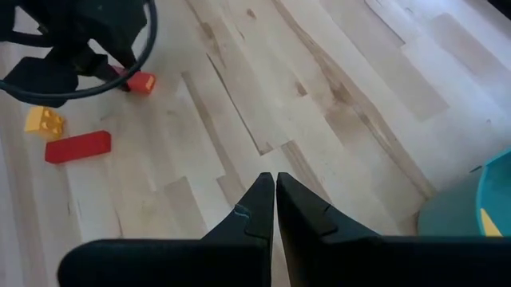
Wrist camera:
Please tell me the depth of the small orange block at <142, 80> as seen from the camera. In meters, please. 0.337
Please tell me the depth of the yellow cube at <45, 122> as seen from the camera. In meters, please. 0.313
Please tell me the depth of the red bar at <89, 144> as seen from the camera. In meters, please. 0.315
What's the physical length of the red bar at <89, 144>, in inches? 3.1
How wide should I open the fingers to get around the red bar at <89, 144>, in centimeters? 2.7
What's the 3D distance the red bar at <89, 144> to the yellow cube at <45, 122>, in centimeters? 6.1
